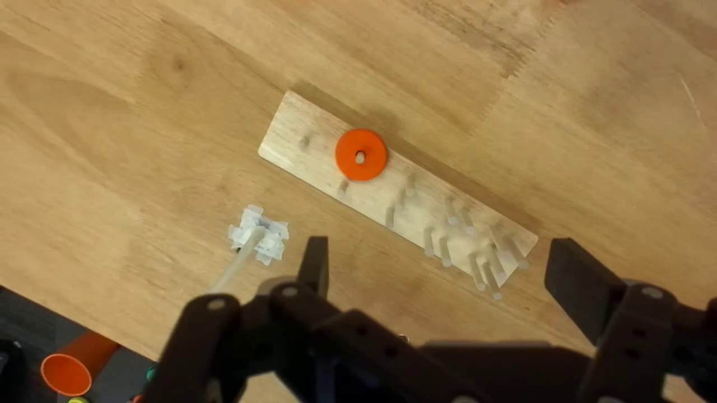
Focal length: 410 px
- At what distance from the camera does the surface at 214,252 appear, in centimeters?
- 34.7 cm.
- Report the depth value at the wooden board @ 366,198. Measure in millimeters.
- 311 mm.
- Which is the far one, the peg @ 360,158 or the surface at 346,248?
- The surface at 346,248.
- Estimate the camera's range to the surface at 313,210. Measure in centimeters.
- 32.7 cm.
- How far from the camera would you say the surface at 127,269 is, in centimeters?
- 36.0 cm.
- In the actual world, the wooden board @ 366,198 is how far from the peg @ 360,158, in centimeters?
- 3.9 cm.
